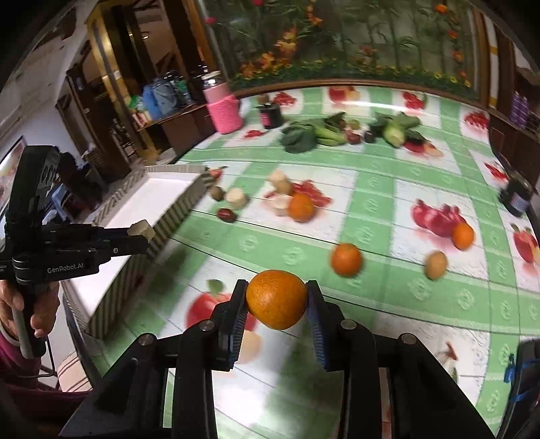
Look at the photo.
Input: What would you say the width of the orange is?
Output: ~1.3 inches
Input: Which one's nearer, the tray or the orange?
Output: The orange
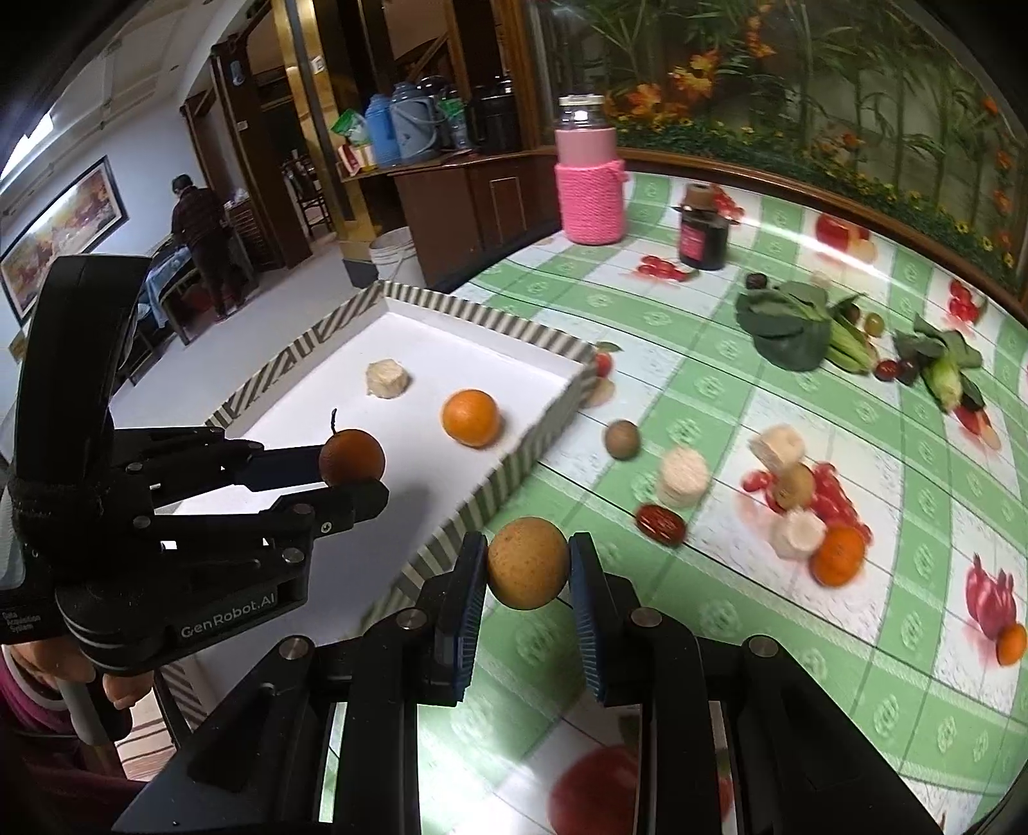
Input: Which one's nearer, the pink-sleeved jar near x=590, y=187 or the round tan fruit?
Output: The round tan fruit
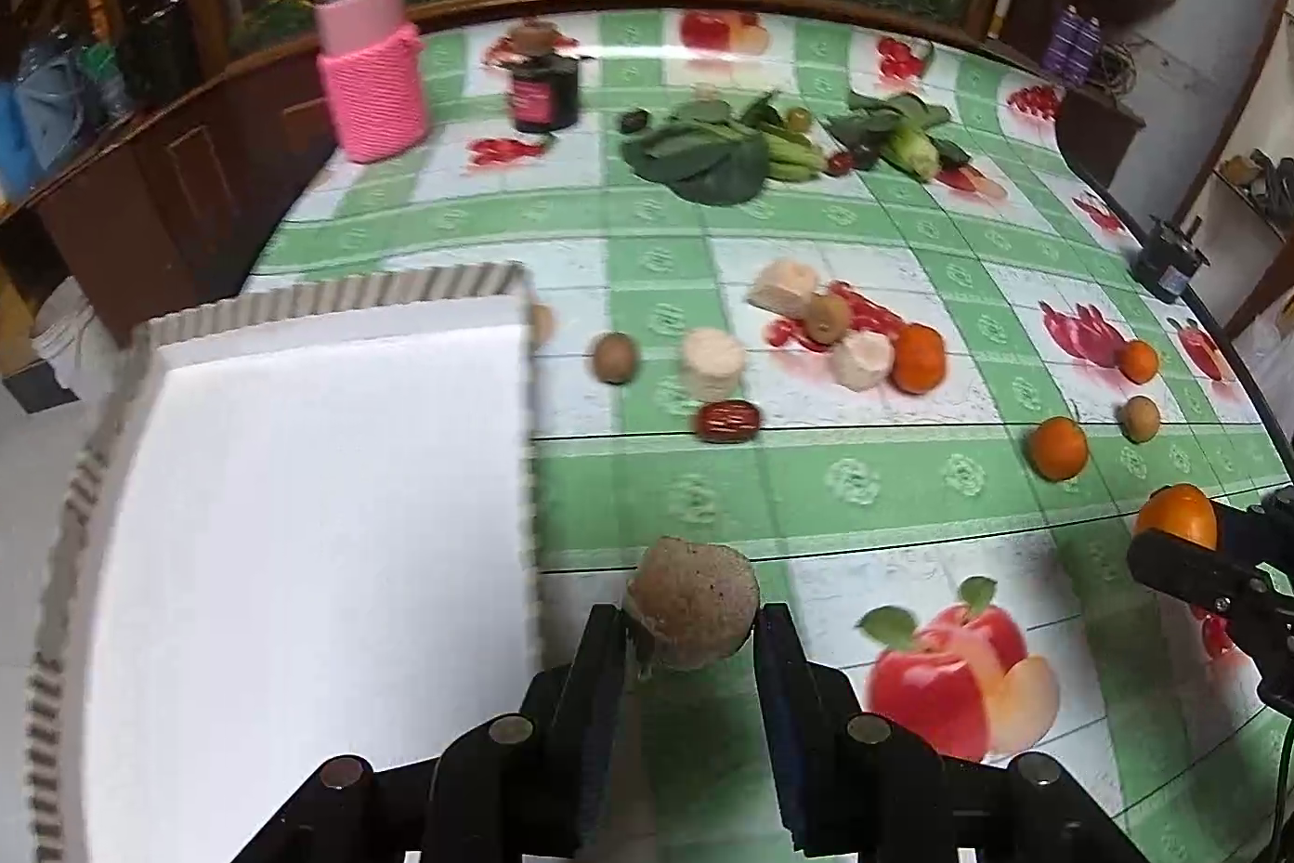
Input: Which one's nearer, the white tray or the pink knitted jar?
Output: The white tray
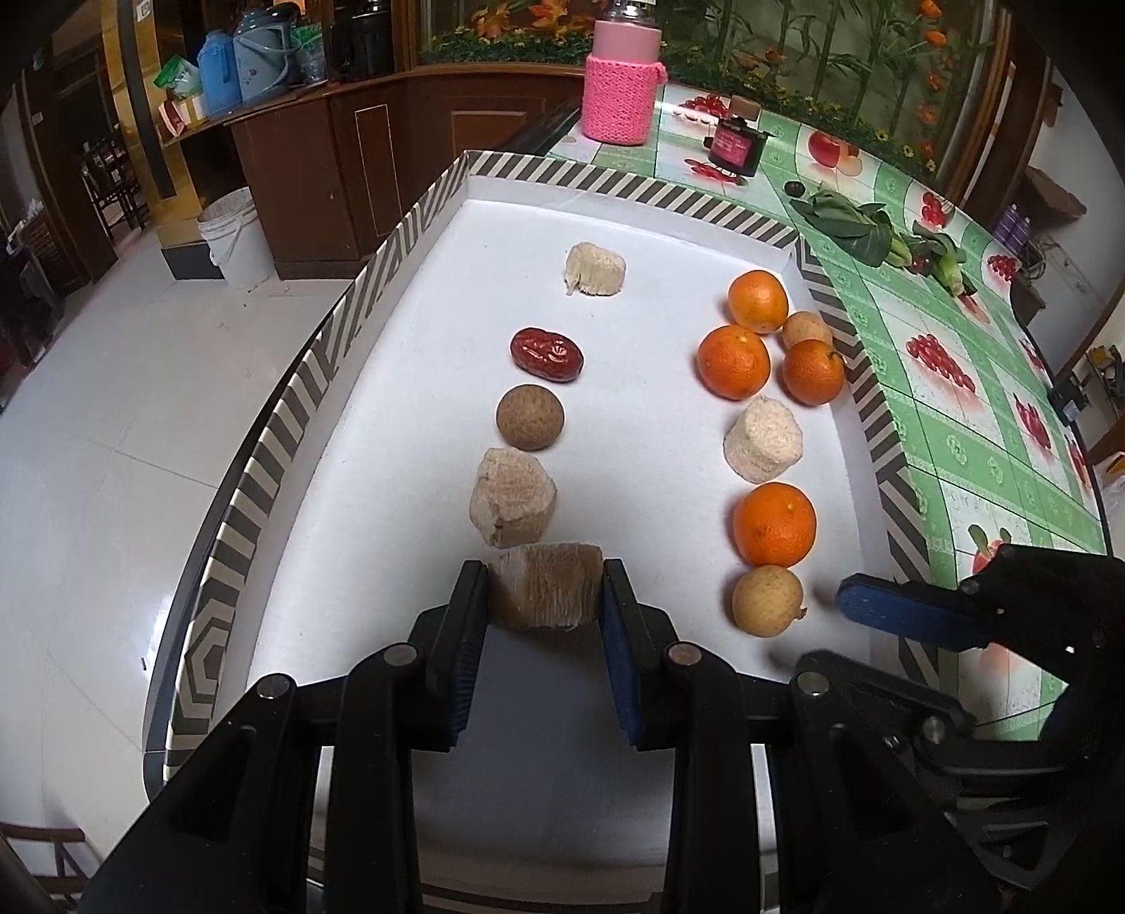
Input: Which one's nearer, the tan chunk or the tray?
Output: The tan chunk
